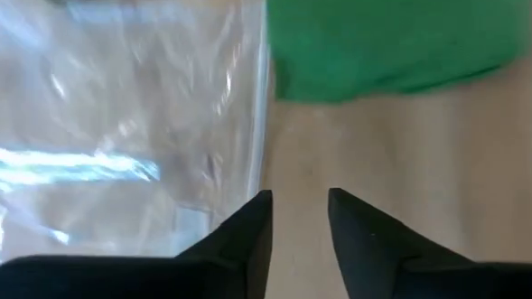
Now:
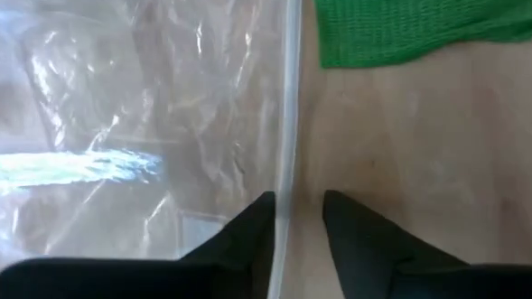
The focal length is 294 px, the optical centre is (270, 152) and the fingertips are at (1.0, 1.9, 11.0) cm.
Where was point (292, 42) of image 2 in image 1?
[261, 85]
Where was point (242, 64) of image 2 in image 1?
[223, 97]
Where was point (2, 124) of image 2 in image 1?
[28, 129]
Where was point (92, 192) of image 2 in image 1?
[102, 187]
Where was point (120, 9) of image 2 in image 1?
[127, 47]
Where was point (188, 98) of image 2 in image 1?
[179, 118]
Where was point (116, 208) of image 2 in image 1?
[122, 200]
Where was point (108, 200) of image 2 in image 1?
[115, 193]
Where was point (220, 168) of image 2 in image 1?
[204, 172]
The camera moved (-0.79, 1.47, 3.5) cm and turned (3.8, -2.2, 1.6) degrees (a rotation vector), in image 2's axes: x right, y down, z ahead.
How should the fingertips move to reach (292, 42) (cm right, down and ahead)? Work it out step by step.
Match in image 1: (261, 85)
Lens distortion: small
With the camera's turn undone = (261, 85) rotated by (-3.8, 2.2, -1.6) degrees = (271, 105)
Disparity in y = 105 - 42 = 63 px
Pixels from centre = 105 - 152 = -47 px
Depth = (focal length * move down - pixels from centre * move ahead) / disparity = (294 * 1.47 - (-47) * 3.5) / 63 = (432.18 - (-164.5)) / 63 = 596.68 / 63 = 9.5 cm
Right of the camera = (x - centre x) * depth / focal length = (292 - 270) * 9.5 / 294 = 0.7 cm
Down from the camera = (y - centre y) * depth / focal length = (42 - 152) * 9.5 / 294 = -3.6 cm
From the fingertips = (right, down, depth) - fingertips = (0.7, -3.6, 9.5) - (1.0, 1.9, 11.0) = (-0.3, -5.5, -1.5) cm
Between the fingers? no
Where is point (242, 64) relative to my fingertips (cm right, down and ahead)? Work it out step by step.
Match in image 1: (223, 97)
Lens distortion: small
With the camera's turn undone = (223, 97) rotated by (-3.8, 2.2, -1.6) degrees = (234, 118)
Disparity in y = 118 - 64 = 54 px
Pixels from centre = 118 - 152 = -34 px
Depth = (focal length * move down - pixels from centre * move ahead) / disparity = (294 * 1.47 - (-34) * 3.5) / 54 = (432.18 - (-119)) / 54 = 551.18 / 54 = 10.2 cm
Right of the camera = (x - centre x) * depth / focal length = (242 - 270) * 10.2 / 294 = -1.0 cm
Down from the camera = (y - centre y) * depth / focal length = (64 - 152) * 10.2 / 294 = -3.1 cm
From the fingertips = (right, down, depth) - fingertips = (-1.0, -3.1, 10.2) - (1.0, 1.9, 11.0) = (-2.0, -5.0, -0.8) cm
Between the fingers? no
